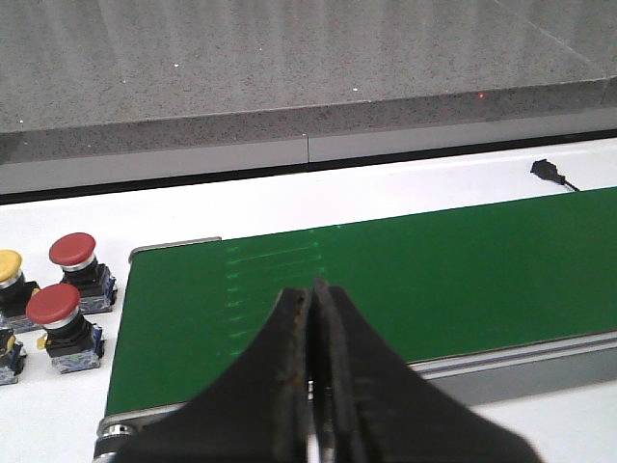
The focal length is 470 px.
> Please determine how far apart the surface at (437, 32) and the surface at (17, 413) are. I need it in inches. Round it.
The direct distance between the surface at (437, 32) and the surface at (17, 413) works out to 27 inches.
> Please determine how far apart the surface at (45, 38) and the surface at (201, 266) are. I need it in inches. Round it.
The direct distance between the surface at (45, 38) and the surface at (201, 266) works out to 23 inches.
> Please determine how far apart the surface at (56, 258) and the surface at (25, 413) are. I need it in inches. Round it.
The direct distance between the surface at (56, 258) and the surface at (25, 413) works out to 5 inches.
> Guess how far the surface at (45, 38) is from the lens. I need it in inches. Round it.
From the lens, the surface at (45, 38) is about 30 inches away.
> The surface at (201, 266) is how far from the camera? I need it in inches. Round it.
The surface at (201, 266) lies at roughly 16 inches from the camera.
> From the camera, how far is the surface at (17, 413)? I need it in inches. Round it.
Along the camera's viewing axis, the surface at (17, 413) is 15 inches out.
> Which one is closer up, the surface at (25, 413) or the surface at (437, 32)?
Between the surface at (25, 413) and the surface at (437, 32), the one that comes first in depth is the surface at (25, 413).
